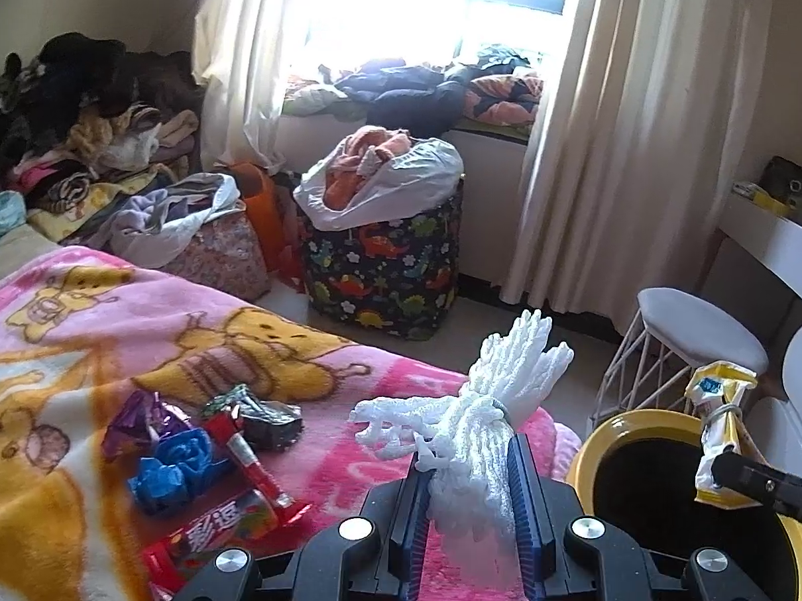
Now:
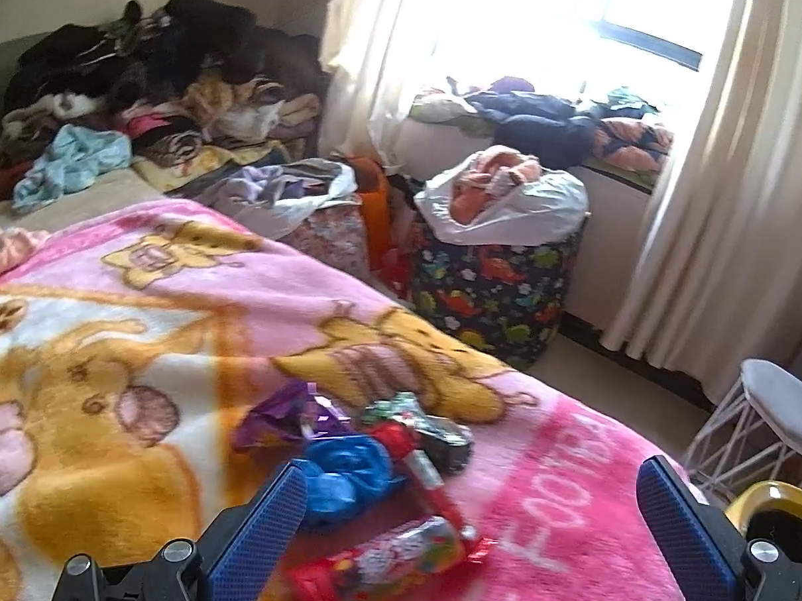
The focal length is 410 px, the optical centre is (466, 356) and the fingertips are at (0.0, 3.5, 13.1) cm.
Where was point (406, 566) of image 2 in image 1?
[225, 534]
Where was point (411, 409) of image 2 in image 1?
[242, 398]
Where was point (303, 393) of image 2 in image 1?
[147, 402]
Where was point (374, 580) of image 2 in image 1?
[200, 548]
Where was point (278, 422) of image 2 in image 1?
[131, 430]
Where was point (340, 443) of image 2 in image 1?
[179, 439]
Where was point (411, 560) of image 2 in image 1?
[228, 529]
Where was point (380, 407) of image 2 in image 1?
[216, 402]
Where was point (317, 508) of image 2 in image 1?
[154, 494]
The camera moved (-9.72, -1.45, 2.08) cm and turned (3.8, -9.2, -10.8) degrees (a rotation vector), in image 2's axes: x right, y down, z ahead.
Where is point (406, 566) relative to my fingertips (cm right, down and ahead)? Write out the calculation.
Match in image 1: (225, 534)
Lens distortion: too large to triangulate
Depth ≈ 18.7 cm
Right of the camera ≈ -3.0 cm
Down from the camera ≈ 10.7 cm
Offset = (right, down, depth) − fingertips = (-3.0, 10.7, 18.7) − (0.0, 3.5, 13.1) = (-3.0, 7.2, 5.6) cm
Would the fingertips close on that exact spot? no
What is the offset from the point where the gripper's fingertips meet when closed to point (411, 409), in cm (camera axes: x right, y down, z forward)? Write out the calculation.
Match in image 1: (242, 398)
Lens distortion: too large to triangulate
Depth ≈ 29.2 cm
Right of the camera = (x − centre x) × depth / focal length = (411 − 466) × 29.2 / 410 = -3.9 cm
Down from the camera = (y − centre y) × depth / focal length = (409 − 356) × 29.2 / 410 = 3.8 cm
Offset = (right, down, depth) − fingertips = (-3.9, 3.8, 29.2) − (0.0, 3.5, 13.1) = (-3.9, 0.3, 16.1) cm
Would the fingertips close on that exact spot? no
